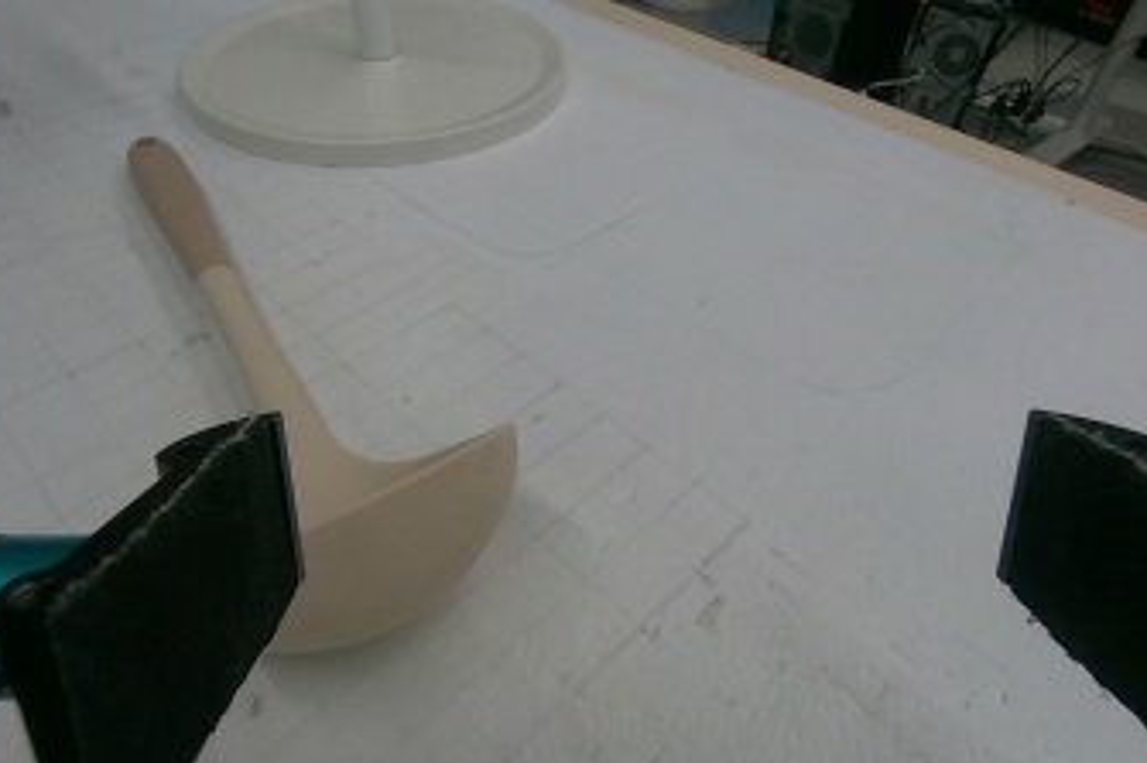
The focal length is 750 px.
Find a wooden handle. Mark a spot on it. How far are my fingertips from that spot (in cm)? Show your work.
Where the fingertips would meet: pixel (626, 453), depth ≈ 11.2 cm
Wooden handle: pixel (166, 186), depth ≈ 30.3 cm
Forward = object depth − fingertip depth = 30.3 − 11.2 = 19.1 cm
Right of the fingertips ≈ -17.3 cm
Down from the fingertips ≈ -9.8 cm
Total distance = √(forward² + right² + down²) = √(19.1² + (-17.3)² + (-9.8)²) = 27.6 cm
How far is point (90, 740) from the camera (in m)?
0.054
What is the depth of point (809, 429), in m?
0.240
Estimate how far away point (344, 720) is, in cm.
17.2
